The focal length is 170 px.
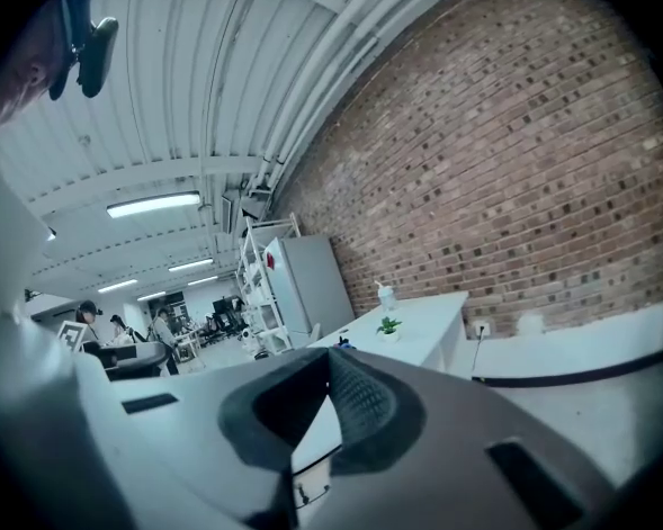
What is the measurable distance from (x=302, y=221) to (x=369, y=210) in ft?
3.588

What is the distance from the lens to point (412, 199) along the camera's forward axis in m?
1.022

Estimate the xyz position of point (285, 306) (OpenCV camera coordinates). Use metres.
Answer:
(-0.441, 0.401, 1.575)

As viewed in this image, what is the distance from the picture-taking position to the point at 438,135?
764mm

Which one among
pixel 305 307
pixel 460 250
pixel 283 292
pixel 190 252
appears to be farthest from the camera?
pixel 190 252

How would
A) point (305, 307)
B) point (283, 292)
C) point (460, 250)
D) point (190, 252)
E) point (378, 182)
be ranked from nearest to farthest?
1. point (460, 250)
2. point (378, 182)
3. point (305, 307)
4. point (283, 292)
5. point (190, 252)

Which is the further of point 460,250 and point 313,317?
point 313,317

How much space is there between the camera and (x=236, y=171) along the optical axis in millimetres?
1836

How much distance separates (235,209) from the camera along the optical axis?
101.63 inches

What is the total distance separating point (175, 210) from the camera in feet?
7.074

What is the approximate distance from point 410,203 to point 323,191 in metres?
0.960

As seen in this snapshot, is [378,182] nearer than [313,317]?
Yes

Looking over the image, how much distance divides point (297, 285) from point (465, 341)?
49.04 inches

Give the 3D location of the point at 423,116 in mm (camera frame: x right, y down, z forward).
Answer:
(582, -927, 778)

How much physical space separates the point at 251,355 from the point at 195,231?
283.8 centimetres

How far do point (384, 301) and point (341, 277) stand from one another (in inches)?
32.18

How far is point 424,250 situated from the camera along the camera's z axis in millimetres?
1043

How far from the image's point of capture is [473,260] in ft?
2.681

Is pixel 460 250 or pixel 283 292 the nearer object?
pixel 460 250

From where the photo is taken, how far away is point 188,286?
3.919 metres

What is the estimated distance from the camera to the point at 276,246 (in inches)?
55.47

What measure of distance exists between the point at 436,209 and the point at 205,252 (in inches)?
199.20

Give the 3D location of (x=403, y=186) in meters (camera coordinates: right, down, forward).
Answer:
(0.491, -0.534, 1.042)
